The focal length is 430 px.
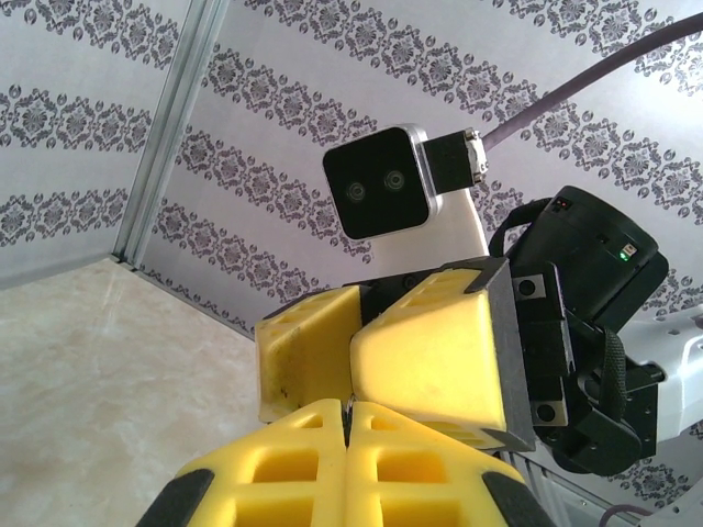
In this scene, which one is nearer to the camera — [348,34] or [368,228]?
[368,228]

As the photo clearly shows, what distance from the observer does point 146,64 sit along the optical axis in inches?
24.11

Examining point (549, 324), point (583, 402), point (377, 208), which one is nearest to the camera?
point (549, 324)

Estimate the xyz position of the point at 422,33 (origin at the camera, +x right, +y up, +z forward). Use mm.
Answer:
(110, 328, 602)

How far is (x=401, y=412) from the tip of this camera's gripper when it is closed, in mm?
13

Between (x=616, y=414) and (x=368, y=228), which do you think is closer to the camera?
(x=368, y=228)

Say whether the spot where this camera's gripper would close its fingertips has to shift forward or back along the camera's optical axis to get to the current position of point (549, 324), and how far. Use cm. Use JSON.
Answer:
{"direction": "forward", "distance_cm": 6.0}

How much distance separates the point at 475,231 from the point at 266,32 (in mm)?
604

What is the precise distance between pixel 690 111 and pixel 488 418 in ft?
2.171

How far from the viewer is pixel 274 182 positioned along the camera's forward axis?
0.699m

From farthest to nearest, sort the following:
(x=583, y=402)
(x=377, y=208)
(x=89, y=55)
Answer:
1. (x=89, y=55)
2. (x=583, y=402)
3. (x=377, y=208)

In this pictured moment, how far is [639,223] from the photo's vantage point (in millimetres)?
598

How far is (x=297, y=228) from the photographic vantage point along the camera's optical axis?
0.709 m

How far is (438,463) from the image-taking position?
70 mm

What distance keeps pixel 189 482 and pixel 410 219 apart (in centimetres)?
13.8

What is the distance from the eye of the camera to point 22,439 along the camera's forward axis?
36.9 cm

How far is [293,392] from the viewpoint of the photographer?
0.120 meters

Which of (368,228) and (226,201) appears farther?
(226,201)

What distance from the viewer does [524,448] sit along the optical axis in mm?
119

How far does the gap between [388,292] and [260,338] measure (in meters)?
0.069

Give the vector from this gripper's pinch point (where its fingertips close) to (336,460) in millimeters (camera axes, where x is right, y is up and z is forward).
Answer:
(-2, 4, -27)

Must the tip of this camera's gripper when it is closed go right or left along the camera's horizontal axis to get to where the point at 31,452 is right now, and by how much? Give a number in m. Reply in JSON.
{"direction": "left", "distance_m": 0.266}

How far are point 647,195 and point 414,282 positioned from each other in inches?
22.80

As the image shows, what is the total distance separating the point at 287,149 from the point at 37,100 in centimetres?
32.5

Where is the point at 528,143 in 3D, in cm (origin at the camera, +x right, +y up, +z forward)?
(26.0, 17.4, 60.5)

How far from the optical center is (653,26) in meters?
0.543

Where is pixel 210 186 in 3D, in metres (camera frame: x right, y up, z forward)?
(-0.225, 0.136, 0.724)
